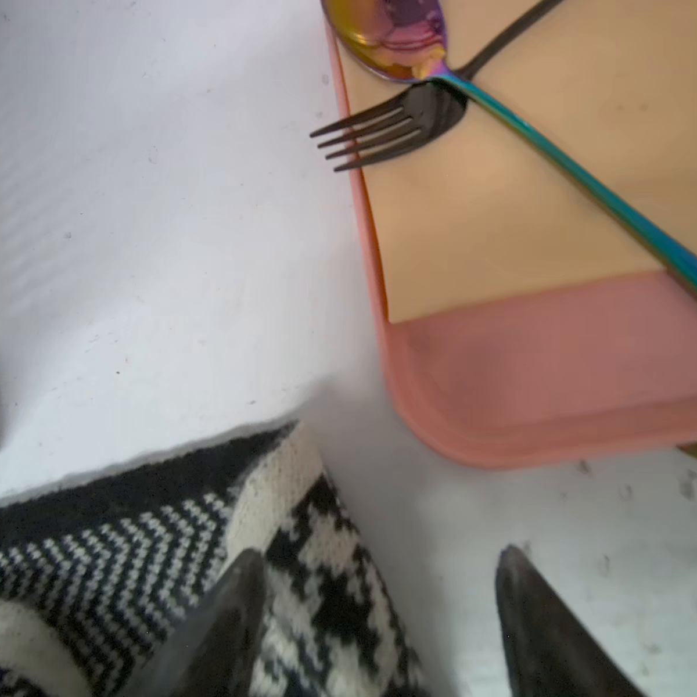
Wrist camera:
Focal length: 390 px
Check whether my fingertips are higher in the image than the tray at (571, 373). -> no
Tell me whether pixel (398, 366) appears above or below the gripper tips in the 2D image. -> above
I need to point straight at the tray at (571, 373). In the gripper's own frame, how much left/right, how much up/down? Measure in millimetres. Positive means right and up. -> 65, 22
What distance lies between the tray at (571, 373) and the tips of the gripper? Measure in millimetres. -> 85
